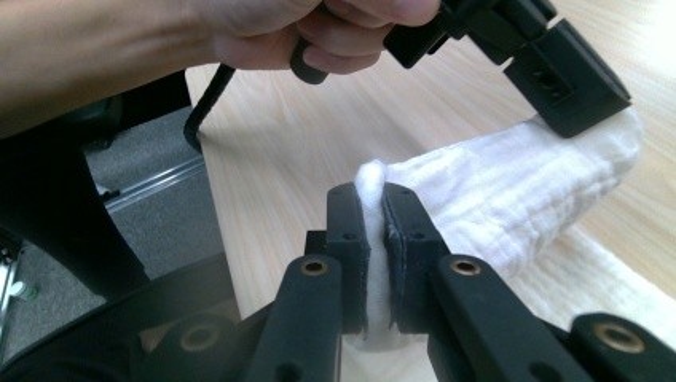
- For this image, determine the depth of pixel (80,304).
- 103.7 centimetres.
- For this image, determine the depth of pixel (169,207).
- 119.9 centimetres.
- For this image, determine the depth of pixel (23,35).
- 18.9 centimetres.
